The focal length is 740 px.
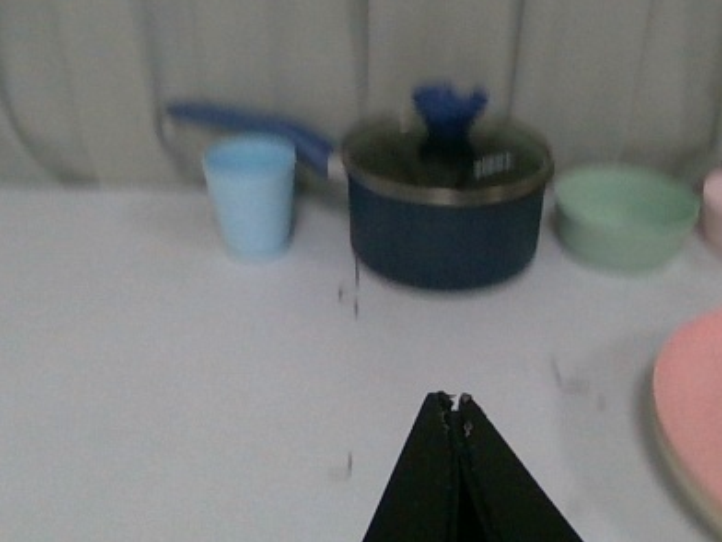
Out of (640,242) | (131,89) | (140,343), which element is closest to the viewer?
(140,343)

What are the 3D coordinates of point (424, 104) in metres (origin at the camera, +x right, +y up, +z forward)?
(0.048, 0.127, 0.557)

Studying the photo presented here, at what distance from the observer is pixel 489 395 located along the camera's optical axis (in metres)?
0.486

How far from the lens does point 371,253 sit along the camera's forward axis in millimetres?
589

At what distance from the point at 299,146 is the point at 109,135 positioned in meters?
0.187

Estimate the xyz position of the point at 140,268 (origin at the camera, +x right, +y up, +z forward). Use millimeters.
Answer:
(-184, 3, 615)

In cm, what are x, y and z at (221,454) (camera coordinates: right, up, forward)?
(-8.3, -10.9, 44.4)

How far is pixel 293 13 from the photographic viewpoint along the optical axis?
1.956 ft

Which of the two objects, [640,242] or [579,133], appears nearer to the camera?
[640,242]

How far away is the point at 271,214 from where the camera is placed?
0.601 metres

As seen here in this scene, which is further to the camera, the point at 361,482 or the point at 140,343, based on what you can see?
the point at 140,343

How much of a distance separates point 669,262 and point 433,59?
0.265 meters

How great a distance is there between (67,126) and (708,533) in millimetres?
600

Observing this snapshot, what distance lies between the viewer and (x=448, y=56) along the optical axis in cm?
61.6

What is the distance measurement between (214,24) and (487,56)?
0.751ft

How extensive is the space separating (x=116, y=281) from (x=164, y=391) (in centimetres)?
14.5

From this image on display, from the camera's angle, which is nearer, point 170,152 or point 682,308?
point 682,308

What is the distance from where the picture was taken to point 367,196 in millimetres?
556

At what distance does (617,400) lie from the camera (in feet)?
1.573

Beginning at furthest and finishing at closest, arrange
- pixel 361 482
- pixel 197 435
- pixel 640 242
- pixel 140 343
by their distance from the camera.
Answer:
pixel 640 242 → pixel 140 343 → pixel 197 435 → pixel 361 482

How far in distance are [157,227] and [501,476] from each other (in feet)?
2.063

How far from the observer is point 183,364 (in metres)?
0.516

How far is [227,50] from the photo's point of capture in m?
0.615
